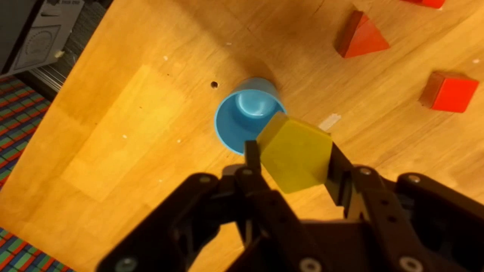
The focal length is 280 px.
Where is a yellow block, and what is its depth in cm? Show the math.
Pixel: (295, 144)
Edges: (257, 142), (327, 170)
Apparent size = √((327 − 257)² + (170 − 142)²) = 75 px
Real size ≈ 4.2 cm
Depth = focal length × real size / apparent size = 280 × 4.2 / 75 = 15.7 cm
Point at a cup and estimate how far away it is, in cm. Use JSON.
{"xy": [247, 108], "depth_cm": 36.7}
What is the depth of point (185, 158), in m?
0.437
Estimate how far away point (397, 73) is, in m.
0.334
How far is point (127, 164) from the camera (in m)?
0.459
